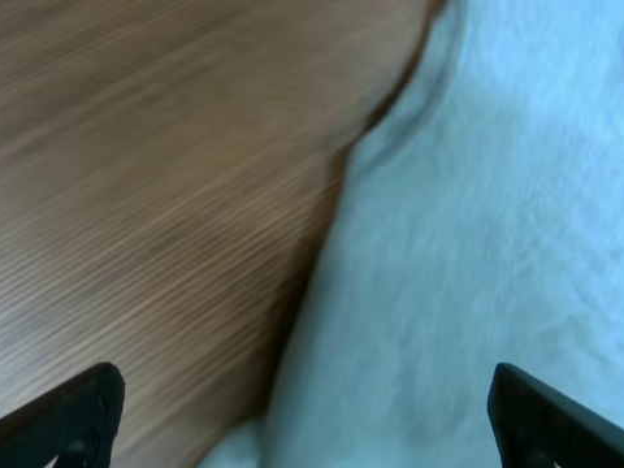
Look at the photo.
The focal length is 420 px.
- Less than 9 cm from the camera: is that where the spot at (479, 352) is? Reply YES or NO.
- NO.
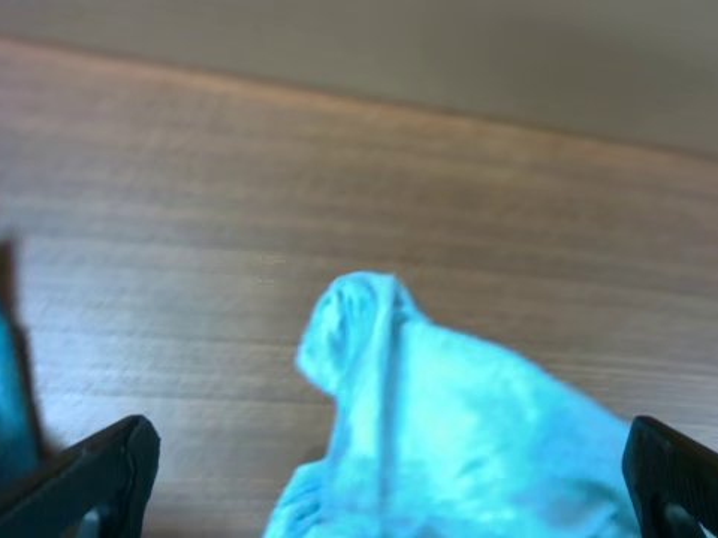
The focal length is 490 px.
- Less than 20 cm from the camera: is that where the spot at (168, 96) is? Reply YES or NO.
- NO.
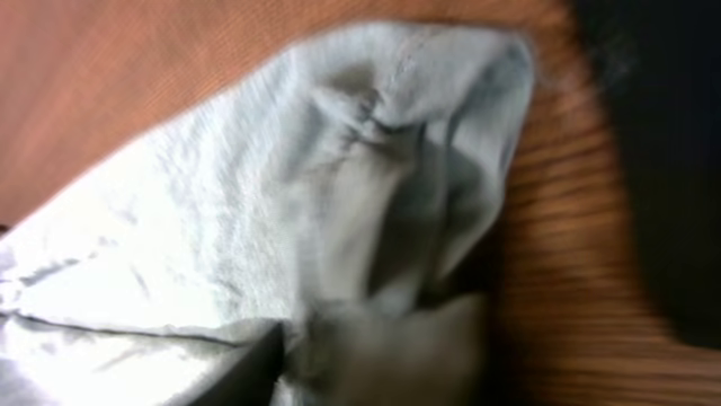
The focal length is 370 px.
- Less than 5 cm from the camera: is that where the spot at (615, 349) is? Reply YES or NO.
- NO.
